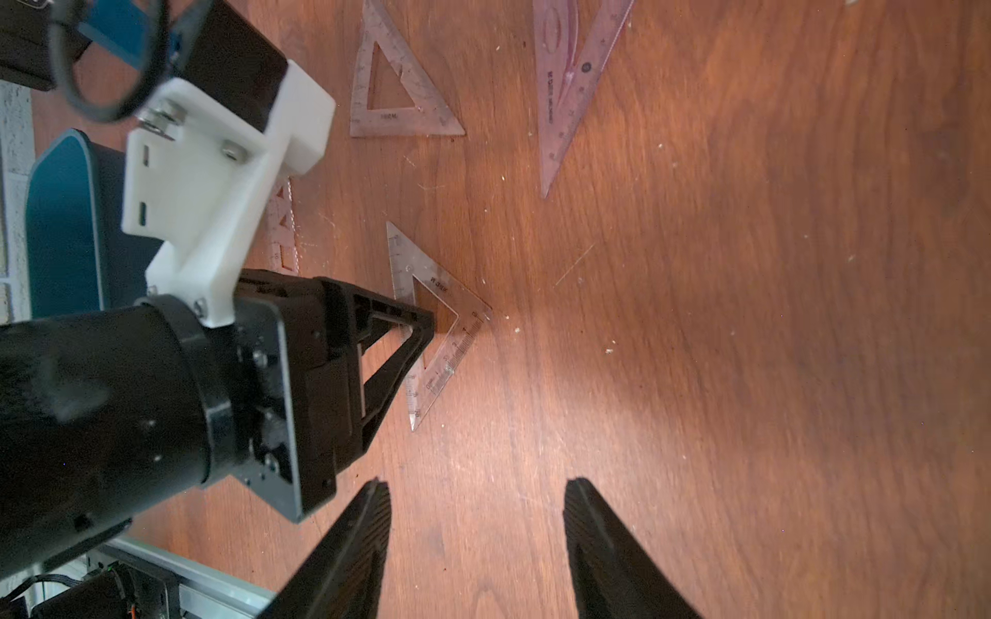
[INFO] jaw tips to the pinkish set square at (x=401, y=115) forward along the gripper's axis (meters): 0.165
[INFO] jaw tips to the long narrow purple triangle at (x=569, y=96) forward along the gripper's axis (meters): 0.122
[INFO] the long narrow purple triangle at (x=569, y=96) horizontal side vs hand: right
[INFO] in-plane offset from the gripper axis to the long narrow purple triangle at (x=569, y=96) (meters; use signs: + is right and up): 0.038, 0.097
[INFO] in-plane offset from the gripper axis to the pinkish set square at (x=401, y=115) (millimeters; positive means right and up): -49, 90
